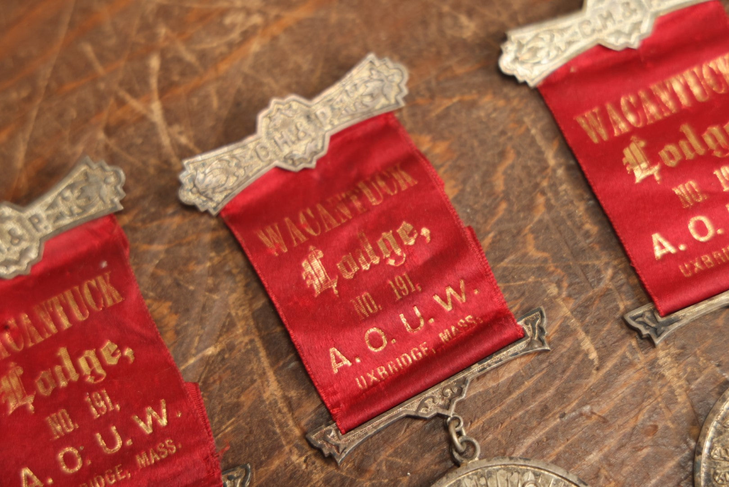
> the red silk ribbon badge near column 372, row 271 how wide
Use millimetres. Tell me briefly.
39 mm or so.
